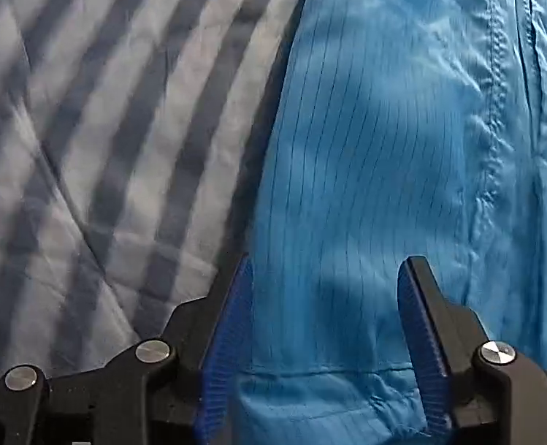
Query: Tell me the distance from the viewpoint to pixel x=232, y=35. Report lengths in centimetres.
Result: That's 16.1 centimetres.
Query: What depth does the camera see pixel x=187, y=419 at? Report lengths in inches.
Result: I'd say 2.9 inches.
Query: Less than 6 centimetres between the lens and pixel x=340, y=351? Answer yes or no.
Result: no
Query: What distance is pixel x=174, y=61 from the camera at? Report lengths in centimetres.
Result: Looks like 14.9 centimetres.
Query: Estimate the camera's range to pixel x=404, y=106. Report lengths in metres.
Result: I'd estimate 0.179 metres.
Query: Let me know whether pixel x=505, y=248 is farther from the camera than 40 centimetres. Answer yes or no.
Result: no
